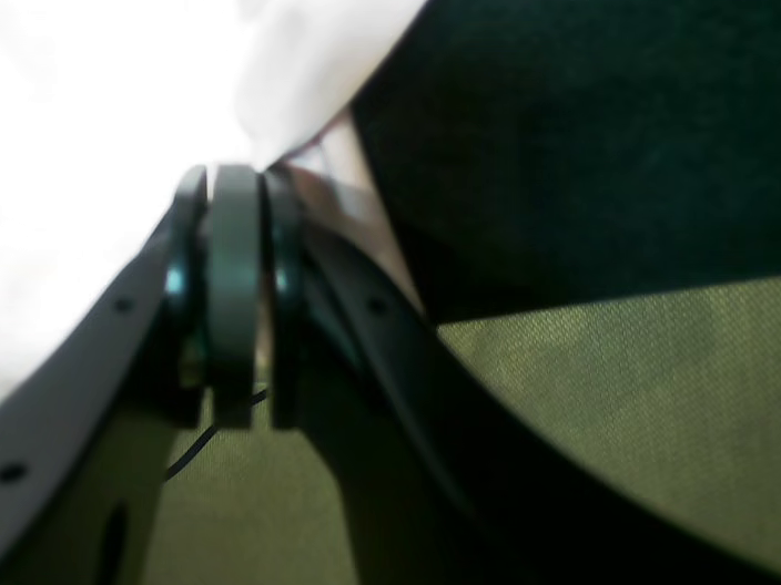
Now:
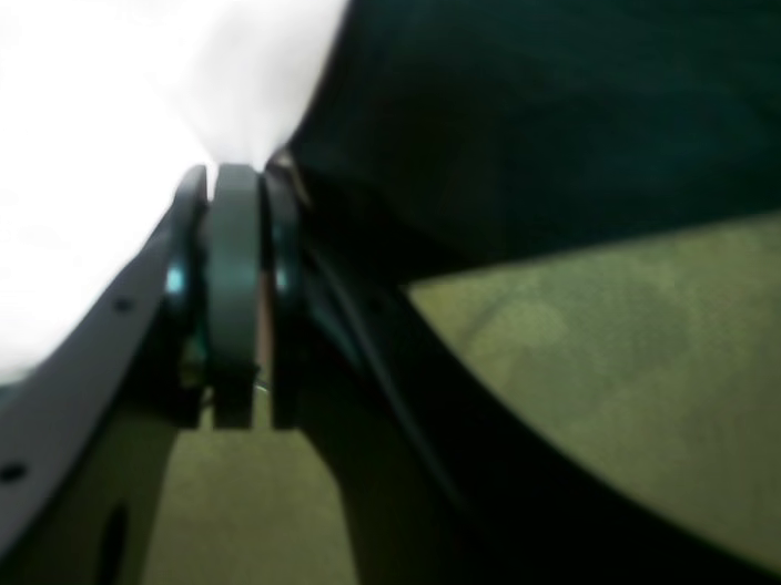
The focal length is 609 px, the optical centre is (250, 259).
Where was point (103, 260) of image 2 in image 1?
hidden
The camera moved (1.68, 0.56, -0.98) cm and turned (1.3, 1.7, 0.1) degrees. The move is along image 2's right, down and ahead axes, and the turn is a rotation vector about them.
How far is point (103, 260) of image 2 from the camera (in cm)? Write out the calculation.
Match in image 1: hidden, so can't triangulate
Estimated depth ≈ 13.1 cm
